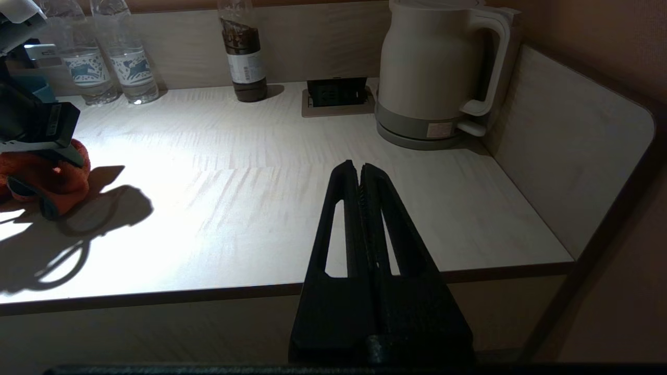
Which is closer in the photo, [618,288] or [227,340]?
[618,288]

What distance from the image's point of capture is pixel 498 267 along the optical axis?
1.100ft

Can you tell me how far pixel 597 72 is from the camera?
30.9 cm

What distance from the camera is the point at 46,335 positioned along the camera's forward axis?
1.122ft

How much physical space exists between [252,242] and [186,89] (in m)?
0.50

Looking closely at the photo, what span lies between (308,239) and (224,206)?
0.12 meters

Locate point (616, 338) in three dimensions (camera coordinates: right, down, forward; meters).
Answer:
(0.261, 0.139, 0.313)

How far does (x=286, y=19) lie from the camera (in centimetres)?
65.2

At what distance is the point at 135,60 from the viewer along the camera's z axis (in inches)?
24.72

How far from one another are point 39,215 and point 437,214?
481 mm

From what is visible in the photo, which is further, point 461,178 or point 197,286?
point 461,178

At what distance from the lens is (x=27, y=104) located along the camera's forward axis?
360mm

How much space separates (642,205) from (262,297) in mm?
341

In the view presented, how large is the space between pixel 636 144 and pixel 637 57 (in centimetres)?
7.5

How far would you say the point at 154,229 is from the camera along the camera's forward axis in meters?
0.39

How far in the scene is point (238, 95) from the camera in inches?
25.81

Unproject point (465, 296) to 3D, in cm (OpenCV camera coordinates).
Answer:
(13.6, 11.2, 35.3)

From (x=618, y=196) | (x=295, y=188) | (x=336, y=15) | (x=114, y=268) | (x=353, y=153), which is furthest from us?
(x=336, y=15)

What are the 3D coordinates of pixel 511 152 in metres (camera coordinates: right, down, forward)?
(0.223, -0.047, 0.426)

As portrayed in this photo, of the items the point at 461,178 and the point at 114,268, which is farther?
the point at 461,178

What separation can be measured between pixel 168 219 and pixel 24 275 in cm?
14.0

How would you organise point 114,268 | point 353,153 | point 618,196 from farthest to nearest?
point 353,153, point 114,268, point 618,196

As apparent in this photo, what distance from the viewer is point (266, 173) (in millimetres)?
466
